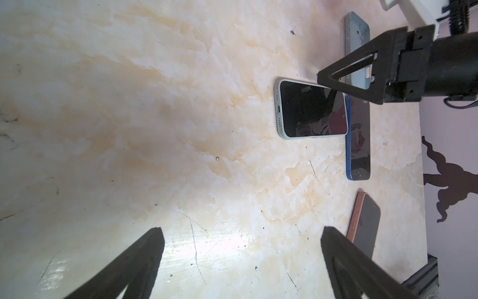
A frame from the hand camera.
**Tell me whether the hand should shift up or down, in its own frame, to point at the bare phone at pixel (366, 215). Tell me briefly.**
Move the gripper down.

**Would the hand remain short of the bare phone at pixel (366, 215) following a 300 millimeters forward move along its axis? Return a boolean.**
False

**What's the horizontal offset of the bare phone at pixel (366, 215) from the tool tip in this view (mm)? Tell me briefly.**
It comes to 225 millimeters right.

